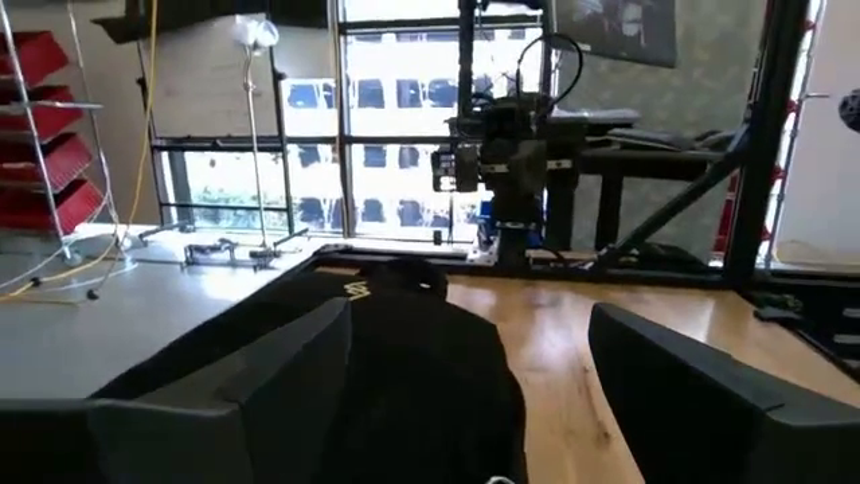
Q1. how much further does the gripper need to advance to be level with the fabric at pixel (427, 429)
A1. 12.0 cm

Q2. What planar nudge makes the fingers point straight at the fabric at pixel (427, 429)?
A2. 1.4 cm to the left and 14.5 cm down

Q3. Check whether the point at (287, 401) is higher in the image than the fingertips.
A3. no

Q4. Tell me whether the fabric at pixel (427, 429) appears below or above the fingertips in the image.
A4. below

